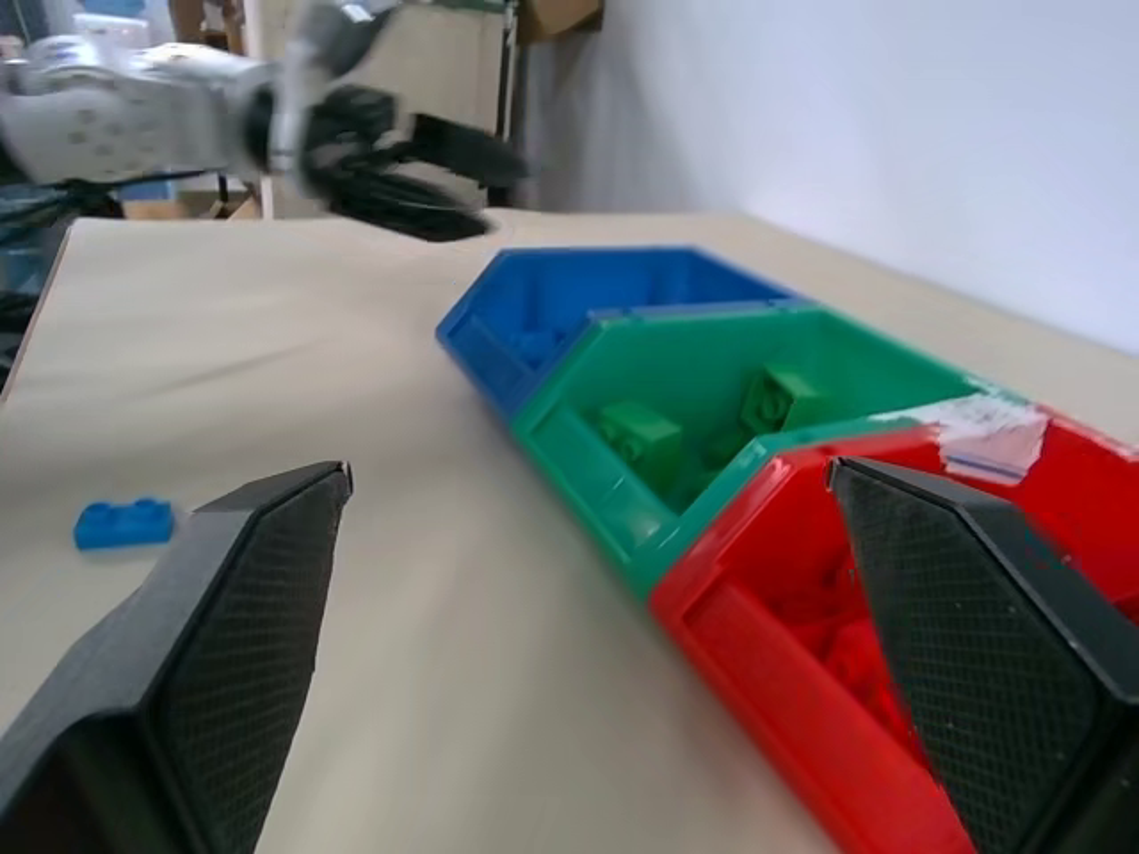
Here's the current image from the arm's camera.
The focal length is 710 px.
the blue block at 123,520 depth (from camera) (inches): 10.6
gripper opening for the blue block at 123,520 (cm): 1.7
